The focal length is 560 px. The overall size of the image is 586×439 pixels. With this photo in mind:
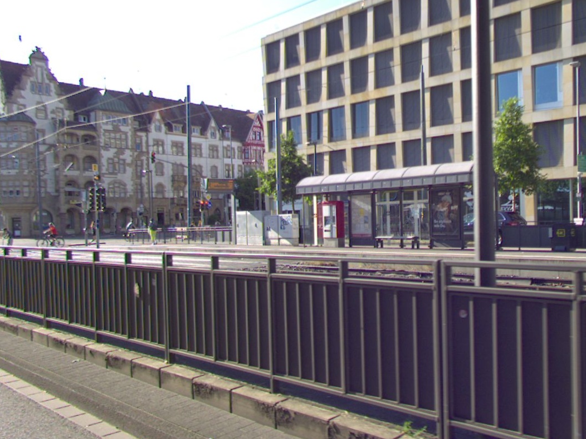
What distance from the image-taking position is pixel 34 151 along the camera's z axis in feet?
264

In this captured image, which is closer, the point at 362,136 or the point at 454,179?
the point at 454,179

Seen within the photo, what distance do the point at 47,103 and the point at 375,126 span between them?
180ft

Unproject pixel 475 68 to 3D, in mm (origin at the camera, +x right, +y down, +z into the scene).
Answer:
(984, -789, 2902)

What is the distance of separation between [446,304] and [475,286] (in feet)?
18.5

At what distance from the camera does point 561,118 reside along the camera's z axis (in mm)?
33811

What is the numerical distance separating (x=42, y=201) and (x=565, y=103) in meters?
69.9

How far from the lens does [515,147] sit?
95.2ft

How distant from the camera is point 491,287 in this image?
11.5m

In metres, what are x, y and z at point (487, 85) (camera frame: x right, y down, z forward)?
(1.01, -0.67, 2.77)

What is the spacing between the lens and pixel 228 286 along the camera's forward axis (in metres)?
9.77

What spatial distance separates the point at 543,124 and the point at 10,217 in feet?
230

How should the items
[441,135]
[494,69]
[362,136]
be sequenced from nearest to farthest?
1. [494,69]
2. [441,135]
3. [362,136]

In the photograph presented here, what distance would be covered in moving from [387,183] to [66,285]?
14.5 metres

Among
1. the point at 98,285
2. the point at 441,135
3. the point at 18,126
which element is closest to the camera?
the point at 98,285

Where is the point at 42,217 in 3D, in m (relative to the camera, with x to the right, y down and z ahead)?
(-34.14, -0.27, 81.21)

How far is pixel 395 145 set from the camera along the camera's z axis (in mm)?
43783

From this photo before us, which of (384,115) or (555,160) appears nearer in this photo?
(555,160)

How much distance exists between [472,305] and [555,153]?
105 ft

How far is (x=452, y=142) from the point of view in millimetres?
40271

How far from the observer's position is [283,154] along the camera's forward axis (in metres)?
43.9

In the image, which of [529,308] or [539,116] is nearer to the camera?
[529,308]

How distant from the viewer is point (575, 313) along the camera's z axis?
224 inches
